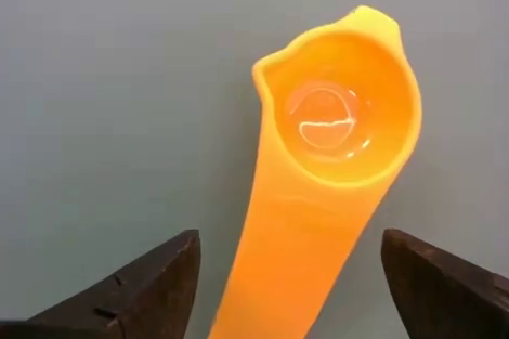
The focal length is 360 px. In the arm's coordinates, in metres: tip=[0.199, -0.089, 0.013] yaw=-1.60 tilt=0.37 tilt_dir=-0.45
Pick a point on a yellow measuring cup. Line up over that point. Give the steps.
Yellow measuring cup: pixel (323, 181)
Where the gripper would land: (298, 249)
Offset right in the image ≈ 0.003 m
Offset up in the image ≈ 0.021 m
Image right, in the arm's axes = (cos(yaw), sin(yaw)) = (cos(-1.60), sin(-1.60)) = (-0.029, -1.000)
Image up, in the arm's axes = (-sin(yaw), cos(yaw)) = (1.000, -0.029)
Move = offset right × image right + offset up × image up = 0.003 × (-0.029, -1.000) + 0.021 × (1.000, -0.029) = (0.021, -0.004) m
Goal = tip + move = (0.199, -0.089) + (0.021, -0.004) = (0.220, -0.093) m
Length of the move = √(0.021² + (-0.004)²) = 0.021 m
Lined up before moving (within 0.02 m)? 0.021 ≥ 0.02, so no
